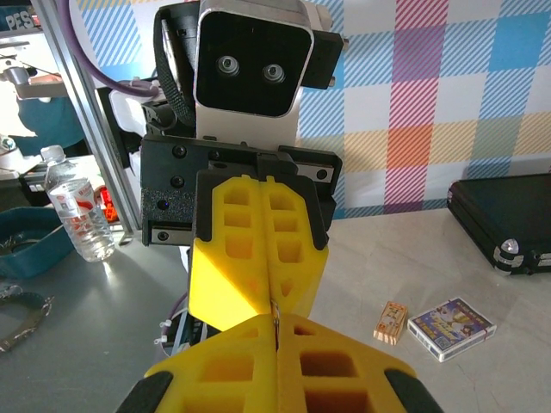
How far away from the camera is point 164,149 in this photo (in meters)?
0.15

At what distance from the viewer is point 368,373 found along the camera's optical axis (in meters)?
0.06

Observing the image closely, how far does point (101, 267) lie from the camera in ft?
2.12

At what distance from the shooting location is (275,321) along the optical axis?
0.09 meters

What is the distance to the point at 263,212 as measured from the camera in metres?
0.13

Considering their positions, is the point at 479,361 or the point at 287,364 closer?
the point at 287,364

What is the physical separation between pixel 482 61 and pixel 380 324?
0.51 metres

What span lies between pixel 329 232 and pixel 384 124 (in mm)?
237

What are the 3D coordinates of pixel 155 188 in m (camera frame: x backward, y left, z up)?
(-0.159, 0.055, 0.009)

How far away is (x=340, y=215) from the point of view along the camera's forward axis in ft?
2.51

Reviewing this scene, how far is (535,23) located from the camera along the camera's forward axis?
0.57 m

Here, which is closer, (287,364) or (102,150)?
(287,364)

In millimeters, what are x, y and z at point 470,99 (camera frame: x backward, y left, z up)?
(-637, -378, 206)

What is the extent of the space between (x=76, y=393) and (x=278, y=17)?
49.9 centimetres

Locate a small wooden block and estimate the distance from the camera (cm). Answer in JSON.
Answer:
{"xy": [393, 322], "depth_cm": 44.9}

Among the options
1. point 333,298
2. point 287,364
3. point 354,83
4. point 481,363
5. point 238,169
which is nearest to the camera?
point 287,364

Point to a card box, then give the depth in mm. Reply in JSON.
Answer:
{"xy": [451, 326], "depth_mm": 428}

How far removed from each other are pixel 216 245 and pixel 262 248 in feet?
0.05

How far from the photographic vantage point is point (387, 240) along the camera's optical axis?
2.043 ft
